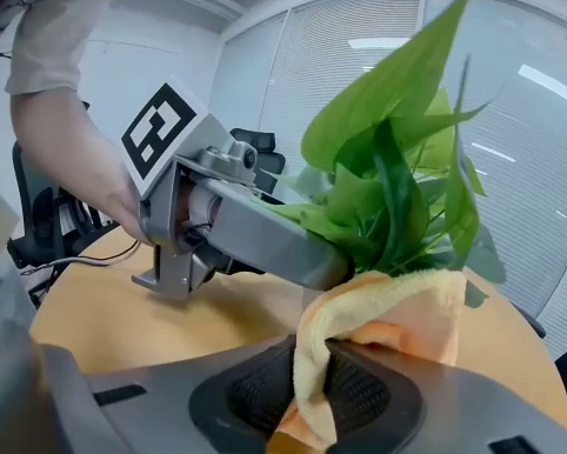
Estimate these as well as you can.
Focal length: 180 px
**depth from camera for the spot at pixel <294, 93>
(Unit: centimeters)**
112.8 centimeters from the camera.

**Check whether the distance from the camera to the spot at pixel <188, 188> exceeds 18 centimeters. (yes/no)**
No.

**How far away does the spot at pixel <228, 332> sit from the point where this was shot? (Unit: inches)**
Estimated at 6.5 inches.

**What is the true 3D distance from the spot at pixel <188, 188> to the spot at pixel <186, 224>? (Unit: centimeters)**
Just about 2.3 centimeters.

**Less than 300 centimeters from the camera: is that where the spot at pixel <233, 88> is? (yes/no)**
Yes.

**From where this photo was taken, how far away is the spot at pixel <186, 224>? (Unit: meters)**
0.111 meters from the camera.

